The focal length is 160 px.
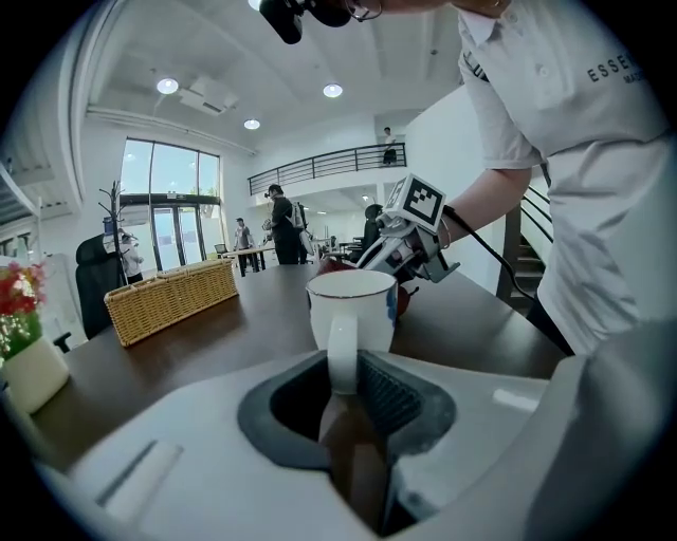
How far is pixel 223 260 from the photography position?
36.7cm

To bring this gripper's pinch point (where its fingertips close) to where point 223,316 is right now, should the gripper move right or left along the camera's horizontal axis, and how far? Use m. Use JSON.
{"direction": "left", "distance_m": 0.239}

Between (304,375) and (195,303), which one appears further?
(195,303)

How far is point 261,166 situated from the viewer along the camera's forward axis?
482.1cm

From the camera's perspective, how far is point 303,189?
475.4 cm

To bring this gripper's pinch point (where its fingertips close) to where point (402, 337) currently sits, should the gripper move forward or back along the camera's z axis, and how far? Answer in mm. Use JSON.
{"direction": "forward", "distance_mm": 80}

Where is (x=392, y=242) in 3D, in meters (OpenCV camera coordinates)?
(0.076, -0.040, 0.214)

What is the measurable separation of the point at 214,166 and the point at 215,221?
74.51 inches

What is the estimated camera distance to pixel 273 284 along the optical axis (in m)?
0.470

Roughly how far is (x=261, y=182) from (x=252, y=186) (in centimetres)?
47.2

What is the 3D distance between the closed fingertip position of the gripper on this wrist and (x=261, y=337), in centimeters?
16.1

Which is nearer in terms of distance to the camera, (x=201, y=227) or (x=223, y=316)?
(x=223, y=316)

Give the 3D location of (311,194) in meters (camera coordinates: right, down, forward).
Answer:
(-0.895, -2.486, 4.835)

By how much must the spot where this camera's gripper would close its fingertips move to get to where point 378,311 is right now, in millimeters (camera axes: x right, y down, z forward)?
(22, -23, 8)

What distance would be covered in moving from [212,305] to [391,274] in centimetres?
40.2

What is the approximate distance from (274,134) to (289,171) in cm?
163.3

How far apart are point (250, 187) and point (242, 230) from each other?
8.140 ft

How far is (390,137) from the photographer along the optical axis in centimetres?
376.4

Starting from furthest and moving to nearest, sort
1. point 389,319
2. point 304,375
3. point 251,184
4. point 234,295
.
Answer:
point 251,184 → point 234,295 → point 389,319 → point 304,375

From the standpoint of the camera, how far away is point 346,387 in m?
0.094

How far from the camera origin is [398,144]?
3.633 m

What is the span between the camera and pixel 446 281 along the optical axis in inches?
14.74

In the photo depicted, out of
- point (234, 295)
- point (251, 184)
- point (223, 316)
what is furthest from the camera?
point (251, 184)

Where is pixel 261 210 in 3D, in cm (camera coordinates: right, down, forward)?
(-298.5, -233.9, 557.4)

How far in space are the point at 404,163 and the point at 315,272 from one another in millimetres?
4695

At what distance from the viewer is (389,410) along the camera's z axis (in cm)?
7.0

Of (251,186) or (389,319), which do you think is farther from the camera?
(251,186)
